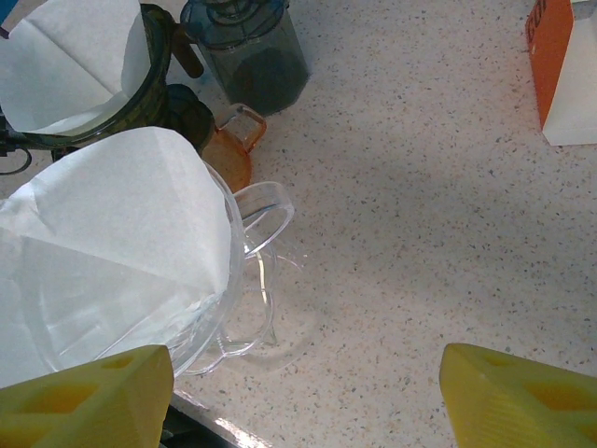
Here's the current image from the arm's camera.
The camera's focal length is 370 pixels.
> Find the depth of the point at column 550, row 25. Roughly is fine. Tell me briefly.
Somewhere near 11 inches.
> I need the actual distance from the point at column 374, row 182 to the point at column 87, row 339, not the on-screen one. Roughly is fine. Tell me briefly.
Approximately 10 inches.
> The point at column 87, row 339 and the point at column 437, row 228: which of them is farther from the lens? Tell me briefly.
The point at column 437, row 228 is farther.
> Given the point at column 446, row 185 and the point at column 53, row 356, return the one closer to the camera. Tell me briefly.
That's the point at column 53, row 356.
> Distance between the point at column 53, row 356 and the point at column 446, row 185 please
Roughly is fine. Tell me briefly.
I get 12 inches.
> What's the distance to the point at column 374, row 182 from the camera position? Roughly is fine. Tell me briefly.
That's 13 inches.
